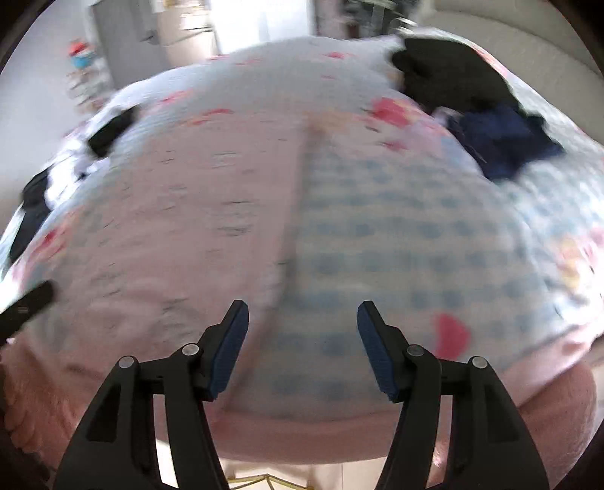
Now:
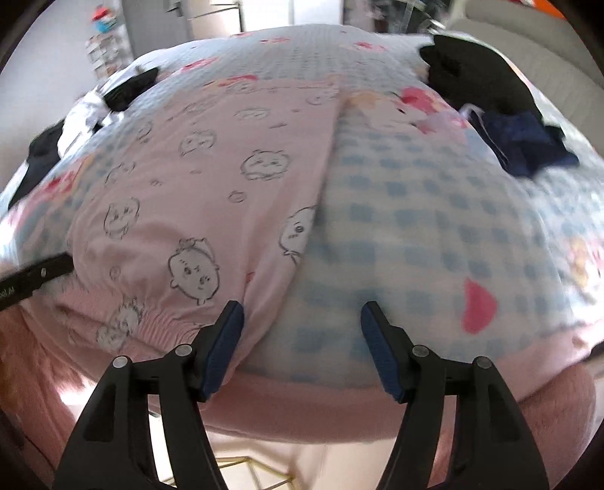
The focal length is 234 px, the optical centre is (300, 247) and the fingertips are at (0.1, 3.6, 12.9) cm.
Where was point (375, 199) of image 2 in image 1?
[342, 243]
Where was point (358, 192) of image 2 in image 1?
[326, 236]
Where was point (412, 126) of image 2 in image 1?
[384, 147]
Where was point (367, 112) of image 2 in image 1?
[337, 137]
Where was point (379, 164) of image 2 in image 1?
[348, 202]
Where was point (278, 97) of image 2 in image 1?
[248, 132]
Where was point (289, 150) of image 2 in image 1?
[259, 195]
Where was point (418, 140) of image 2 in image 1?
[389, 162]
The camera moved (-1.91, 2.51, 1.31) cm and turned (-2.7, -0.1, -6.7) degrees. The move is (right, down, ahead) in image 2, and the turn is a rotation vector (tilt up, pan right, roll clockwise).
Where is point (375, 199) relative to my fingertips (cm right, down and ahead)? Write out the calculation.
Same point in image 1: (342, 243)
Lens distortion: small
Corrected for the turn = (342, 243) rotated by (2.7, 0.1, 6.7) degrees = (343, 237)
Shift in y = 237 - 199 = 38 px
Pixels from centre = 237 - 247 = -10 px
Depth = (focal length * move down - pixels from centre * move ahead) / shift = (234 * 2.51 - (-10) * 1.31) / 38 = (587.34 - (-13.1)) / 38 = 600.44 / 38 = 15.8 cm
Right of the camera ~ 5.4 cm
Down from the camera ~ -3.4 cm
From the fingertips = (right, down, depth) - fingertips = (5.4, -3.4, 15.8) - (0.1, 3.6, 12.9) = (5.3, -7.0, 2.9) cm
Between the fingers? no
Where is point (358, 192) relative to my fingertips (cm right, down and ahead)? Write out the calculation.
Same point in image 1: (326, 236)
Lens distortion: too large to triangulate
Estimated depth ~ 15.8 cm
Right of the camera ~ 4.1 cm
Down from the camera ~ -3.9 cm
From the fingertips = (right, down, depth) - fingertips = (4.1, -3.9, 15.8) - (0.1, 3.6, 12.9) = (4.0, -7.5, 2.9) cm
Between the fingers? no
